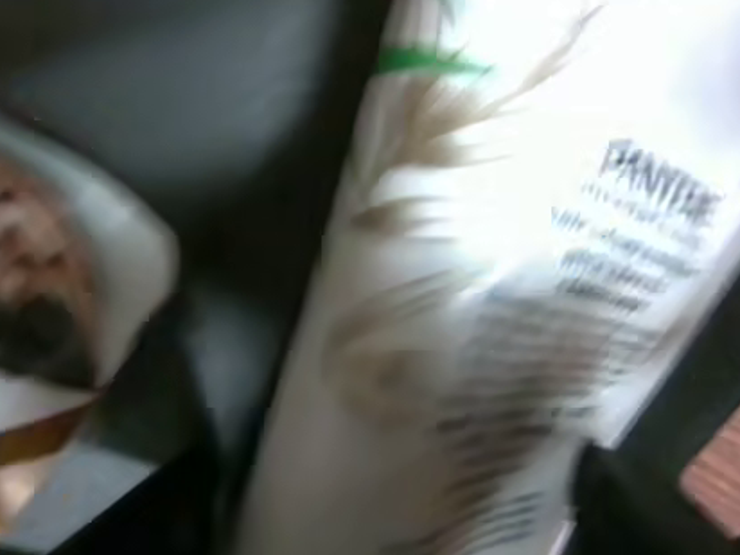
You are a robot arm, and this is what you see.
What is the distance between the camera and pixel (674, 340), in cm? about 8.7 centimetres
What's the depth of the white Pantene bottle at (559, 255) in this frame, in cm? about 7.4 centimetres
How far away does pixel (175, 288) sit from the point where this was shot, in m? about 0.083 metres
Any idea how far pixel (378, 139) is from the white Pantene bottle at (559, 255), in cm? about 2.7 centimetres
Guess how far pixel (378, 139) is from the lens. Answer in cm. about 7.0 centimetres
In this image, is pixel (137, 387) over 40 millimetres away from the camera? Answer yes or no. yes
